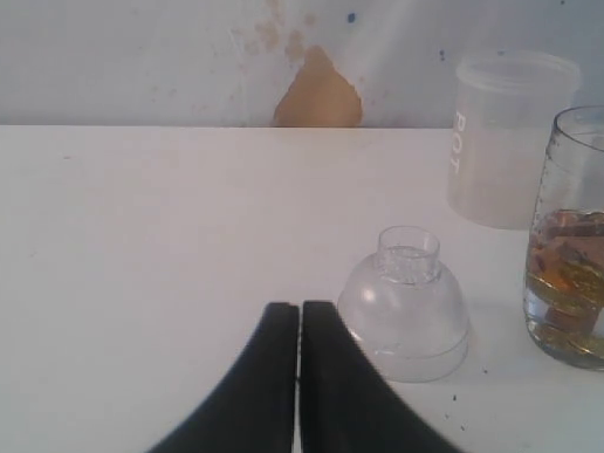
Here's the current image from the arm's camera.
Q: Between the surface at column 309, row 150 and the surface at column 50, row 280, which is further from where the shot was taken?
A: surface at column 309, row 150
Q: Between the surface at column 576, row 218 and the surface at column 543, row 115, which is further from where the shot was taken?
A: surface at column 543, row 115
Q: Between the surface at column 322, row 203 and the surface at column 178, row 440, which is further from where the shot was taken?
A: surface at column 322, row 203
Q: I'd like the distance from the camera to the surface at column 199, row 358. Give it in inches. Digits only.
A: 15.4
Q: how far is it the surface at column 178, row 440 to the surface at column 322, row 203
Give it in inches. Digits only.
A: 20.0
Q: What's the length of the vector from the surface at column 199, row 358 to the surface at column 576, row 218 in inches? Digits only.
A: 10.0
